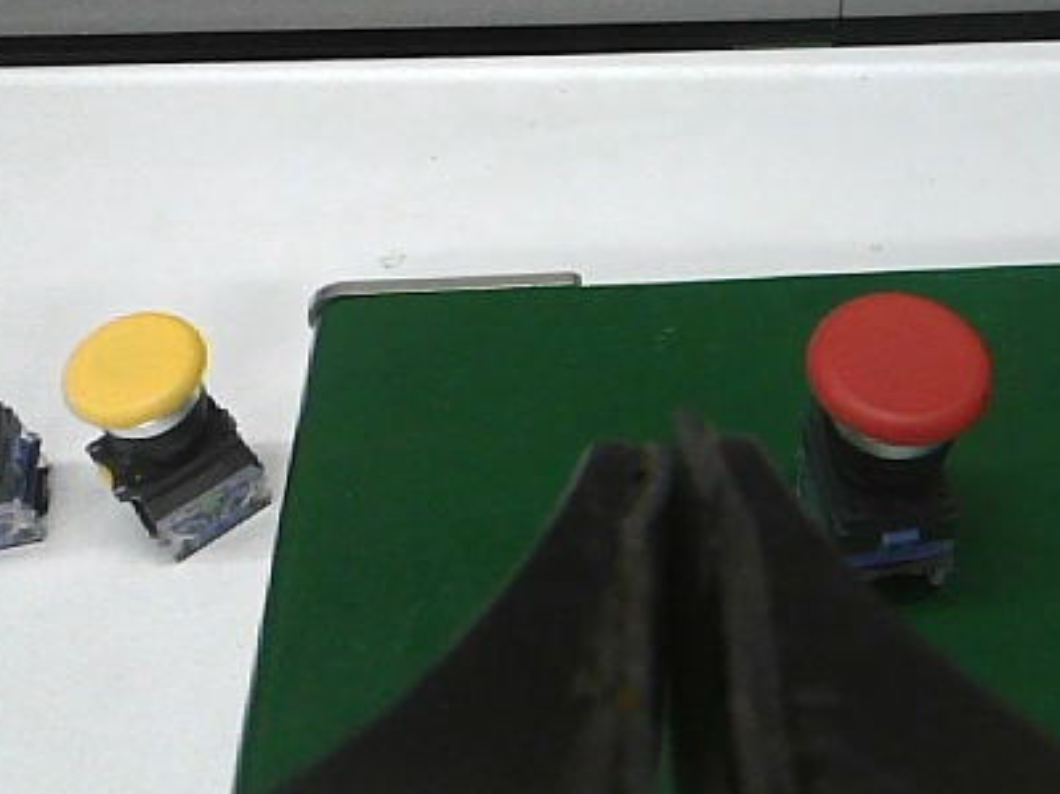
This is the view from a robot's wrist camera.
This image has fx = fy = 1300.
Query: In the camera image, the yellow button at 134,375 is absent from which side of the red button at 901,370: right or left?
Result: right
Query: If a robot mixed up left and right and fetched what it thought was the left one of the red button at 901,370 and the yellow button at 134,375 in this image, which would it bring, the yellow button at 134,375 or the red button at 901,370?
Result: the red button
